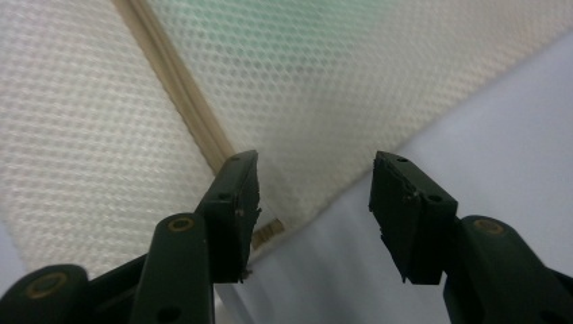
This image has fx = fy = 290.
camera to the spot at pixel <183, 101> distance pls
No need to be exact.
Answer: Roughly 129 mm.
How far away does the spot at <146, 26> sit from the point where this was shot? No need to be exact.
Answer: Maybe 131 mm.
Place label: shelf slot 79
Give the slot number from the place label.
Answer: Slot 79
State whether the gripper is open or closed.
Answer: It's open.
ok so the spot at <237, 258> and the spot at <143, 107>, which one is further away from the camera in this shot
Answer: The spot at <143, 107> is deeper.
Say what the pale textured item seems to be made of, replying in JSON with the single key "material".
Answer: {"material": "mesh fabric"}
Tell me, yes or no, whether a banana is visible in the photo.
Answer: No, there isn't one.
How much further from the lens than the spot at <392, 235> is the spot at <475, 164>? No need to be exact.
Answer: It's 59 mm farther away.
